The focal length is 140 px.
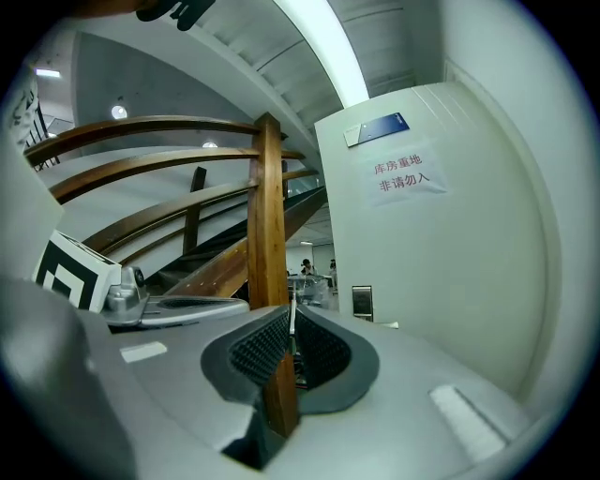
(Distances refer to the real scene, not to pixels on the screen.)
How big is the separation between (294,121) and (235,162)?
5.473ft

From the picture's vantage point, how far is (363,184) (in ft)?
1.696

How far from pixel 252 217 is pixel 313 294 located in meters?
0.914

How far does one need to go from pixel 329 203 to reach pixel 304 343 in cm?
56.7

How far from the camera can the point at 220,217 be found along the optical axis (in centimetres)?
197.0

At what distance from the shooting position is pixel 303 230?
3282mm

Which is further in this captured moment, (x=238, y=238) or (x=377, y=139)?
(x=238, y=238)

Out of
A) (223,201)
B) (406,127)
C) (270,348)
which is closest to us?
(270,348)

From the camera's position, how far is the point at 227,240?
1.115 metres

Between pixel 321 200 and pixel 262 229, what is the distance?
52.29 inches

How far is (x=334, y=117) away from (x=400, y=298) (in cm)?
89.5

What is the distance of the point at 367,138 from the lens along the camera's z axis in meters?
0.510

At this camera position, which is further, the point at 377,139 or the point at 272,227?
the point at 272,227

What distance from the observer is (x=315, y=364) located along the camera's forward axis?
0.242ft

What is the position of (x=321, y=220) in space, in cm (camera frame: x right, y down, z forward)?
(51.7, -41.7, 336.9)

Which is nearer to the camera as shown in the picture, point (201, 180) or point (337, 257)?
point (337, 257)

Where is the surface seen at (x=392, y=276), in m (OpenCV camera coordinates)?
(0.320, 0.132, 0.429)

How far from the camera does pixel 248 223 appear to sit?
76.6 centimetres

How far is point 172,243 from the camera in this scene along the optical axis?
1379 mm

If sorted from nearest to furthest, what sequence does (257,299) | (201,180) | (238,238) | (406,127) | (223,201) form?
(406,127)
(257,299)
(238,238)
(201,180)
(223,201)

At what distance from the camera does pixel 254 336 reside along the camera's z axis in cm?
6.5

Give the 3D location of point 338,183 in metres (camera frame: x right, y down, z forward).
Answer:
(0.169, -0.237, 0.576)

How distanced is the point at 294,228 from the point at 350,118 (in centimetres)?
85.7
